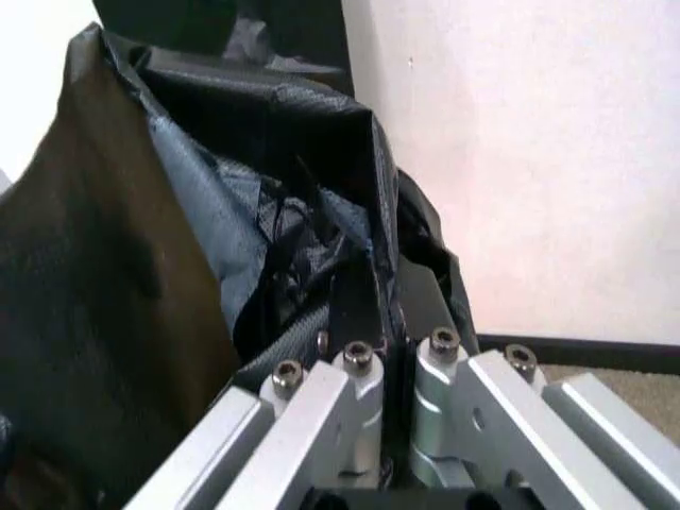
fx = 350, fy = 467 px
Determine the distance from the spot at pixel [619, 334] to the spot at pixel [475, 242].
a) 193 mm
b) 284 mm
b
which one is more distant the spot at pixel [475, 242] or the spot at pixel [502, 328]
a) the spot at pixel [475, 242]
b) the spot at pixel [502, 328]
b
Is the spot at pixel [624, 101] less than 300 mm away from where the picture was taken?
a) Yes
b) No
b
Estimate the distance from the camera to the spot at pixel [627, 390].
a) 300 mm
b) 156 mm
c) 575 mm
c
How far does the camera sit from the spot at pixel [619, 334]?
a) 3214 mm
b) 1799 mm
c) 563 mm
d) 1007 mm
c
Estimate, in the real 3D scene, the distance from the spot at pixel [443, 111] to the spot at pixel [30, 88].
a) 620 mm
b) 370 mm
a
